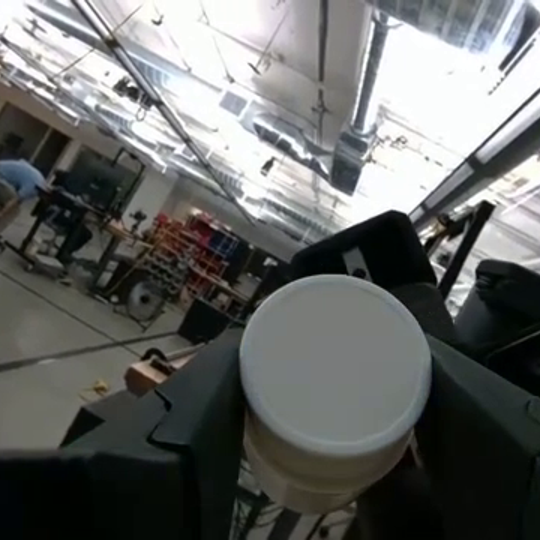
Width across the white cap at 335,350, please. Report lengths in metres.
My estimate is 0.034 m.
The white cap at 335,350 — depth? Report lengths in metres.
The camera is 0.091 m from the white cap at 335,350.
